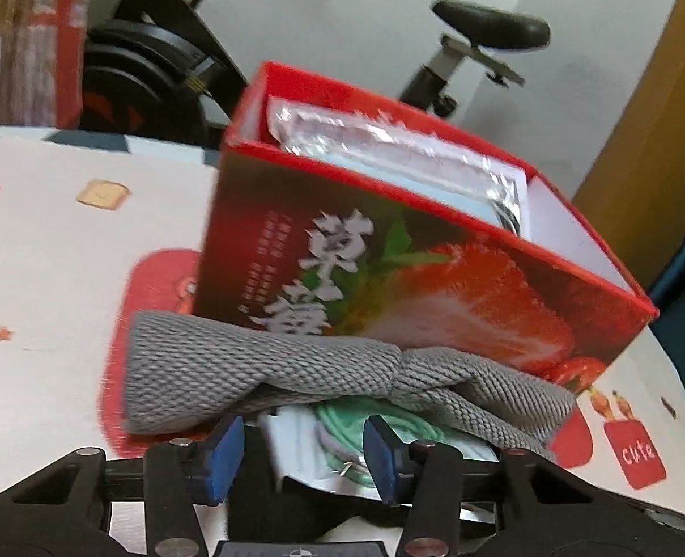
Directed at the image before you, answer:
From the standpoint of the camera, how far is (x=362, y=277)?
0.691ft

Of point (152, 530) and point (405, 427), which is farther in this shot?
point (405, 427)

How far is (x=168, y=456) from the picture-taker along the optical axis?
0.272ft

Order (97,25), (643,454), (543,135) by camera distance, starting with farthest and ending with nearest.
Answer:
(543,135), (97,25), (643,454)

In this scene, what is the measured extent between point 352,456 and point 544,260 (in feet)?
0.463

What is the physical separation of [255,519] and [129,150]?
389 mm

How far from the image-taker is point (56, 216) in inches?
10.84

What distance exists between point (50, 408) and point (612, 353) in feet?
1.191

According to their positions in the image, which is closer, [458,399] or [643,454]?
[458,399]

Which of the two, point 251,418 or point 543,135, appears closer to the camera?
point 251,418

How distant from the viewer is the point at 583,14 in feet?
2.232

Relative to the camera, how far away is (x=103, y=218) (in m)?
0.294

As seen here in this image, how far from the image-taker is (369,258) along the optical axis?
0.204 metres

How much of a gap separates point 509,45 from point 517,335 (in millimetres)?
685

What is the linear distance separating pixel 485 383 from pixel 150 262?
9.15 inches

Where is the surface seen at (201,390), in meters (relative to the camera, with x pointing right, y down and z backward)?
(-0.058, 0.046, -0.165)

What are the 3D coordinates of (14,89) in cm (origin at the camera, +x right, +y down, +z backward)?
(-39.4, -25.2, -36.9)

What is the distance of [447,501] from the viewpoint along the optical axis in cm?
7.1

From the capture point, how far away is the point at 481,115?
1041mm

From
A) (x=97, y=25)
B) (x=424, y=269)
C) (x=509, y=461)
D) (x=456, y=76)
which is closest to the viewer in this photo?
(x=509, y=461)

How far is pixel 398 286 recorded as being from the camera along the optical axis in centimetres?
21.6

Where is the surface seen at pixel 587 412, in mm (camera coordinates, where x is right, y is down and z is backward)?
(236, 118, -339)

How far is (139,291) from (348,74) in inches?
37.18
